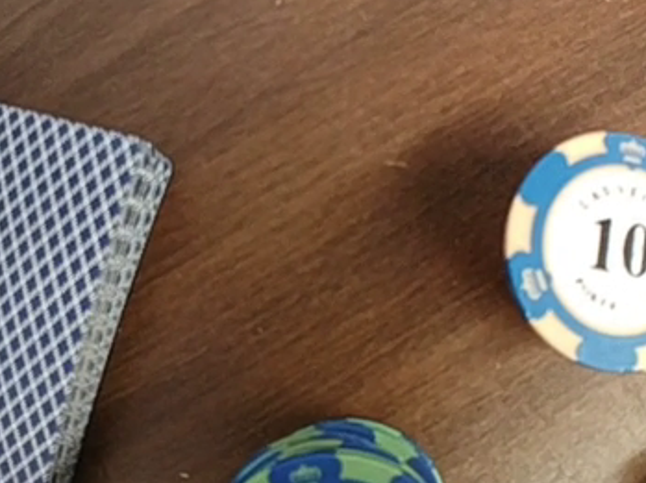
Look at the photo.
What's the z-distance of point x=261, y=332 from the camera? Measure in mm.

126 mm

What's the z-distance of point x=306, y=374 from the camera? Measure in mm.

124 mm

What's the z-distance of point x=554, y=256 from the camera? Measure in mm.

94 mm

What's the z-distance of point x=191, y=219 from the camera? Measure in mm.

131 mm

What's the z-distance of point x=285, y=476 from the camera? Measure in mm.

89 mm

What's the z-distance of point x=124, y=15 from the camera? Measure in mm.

139 mm

